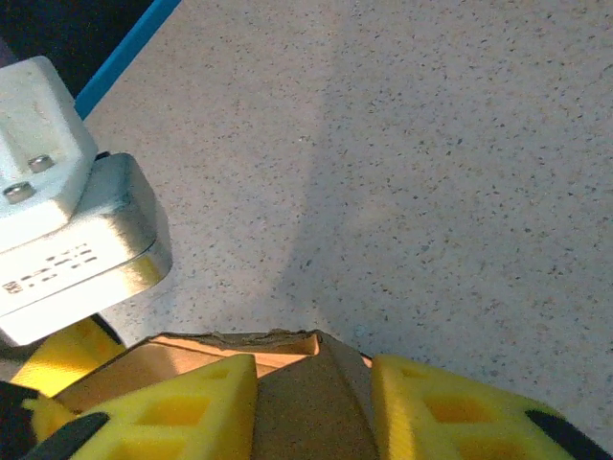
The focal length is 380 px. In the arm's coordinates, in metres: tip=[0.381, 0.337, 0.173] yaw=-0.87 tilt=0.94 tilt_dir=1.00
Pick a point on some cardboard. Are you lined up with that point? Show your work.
Cardboard: at (313, 412)
Going straight down, the gripper lands at: (323, 374)
Offset right in the image ≈ -0.001 m
Offset up in the image ≈ -0.009 m
Image right, in the arm's axes = (cos(yaw), sin(yaw)) = (cos(-0.87), sin(-0.87)) = (0.645, -0.764)
Image up, in the arm's axes = (-sin(yaw), cos(yaw)) = (0.764, 0.645)
Move = offset right × image right + offset up × image up = -0.001 × (0.645, -0.764) + (-0.009) × (0.764, 0.645) = (-0.008, -0.005) m
Goal = tip + move = (0.381, 0.337) + (-0.008, -0.005) = (0.373, 0.332) m
Length of the move = √((-0.008)² + (-0.005)²) = 0.009 m
Lined up (within 0.02 m)? 0.009 < 0.02, so yes
